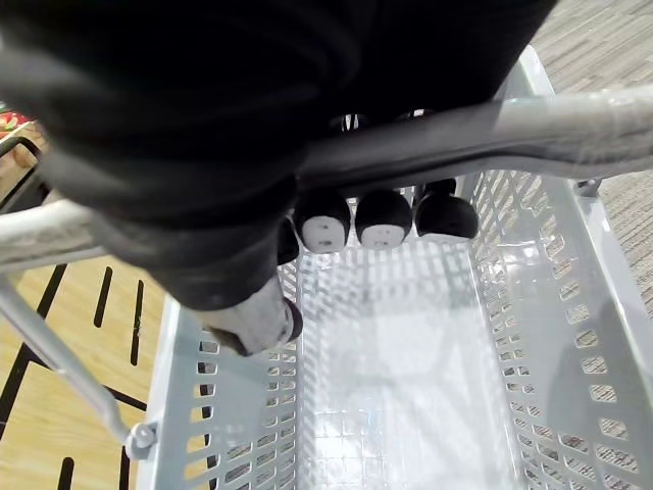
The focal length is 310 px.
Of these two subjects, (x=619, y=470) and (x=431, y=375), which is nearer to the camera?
(x=619, y=470)

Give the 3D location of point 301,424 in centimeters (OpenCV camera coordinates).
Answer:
(-1.8, 17.8, 32.6)

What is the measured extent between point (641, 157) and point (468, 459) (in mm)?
309

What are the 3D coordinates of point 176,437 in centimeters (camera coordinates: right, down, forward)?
(-8.3, 10.5, 17.7)

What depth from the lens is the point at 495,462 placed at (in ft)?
0.913

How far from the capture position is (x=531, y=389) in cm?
22.6

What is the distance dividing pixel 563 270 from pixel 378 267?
0.224m

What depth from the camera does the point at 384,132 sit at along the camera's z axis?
0.074m

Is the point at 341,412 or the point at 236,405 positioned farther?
the point at 341,412

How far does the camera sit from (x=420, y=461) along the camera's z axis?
29.4cm

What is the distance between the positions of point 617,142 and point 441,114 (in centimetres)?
3.8

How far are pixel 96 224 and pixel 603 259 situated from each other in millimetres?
185

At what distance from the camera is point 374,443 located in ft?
1.016

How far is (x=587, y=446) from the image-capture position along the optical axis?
161 mm

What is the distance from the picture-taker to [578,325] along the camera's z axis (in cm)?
15.4

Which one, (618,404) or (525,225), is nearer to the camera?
(618,404)

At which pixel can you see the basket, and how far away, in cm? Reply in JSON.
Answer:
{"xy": [572, 307], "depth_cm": 15.7}

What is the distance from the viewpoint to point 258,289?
0.079m
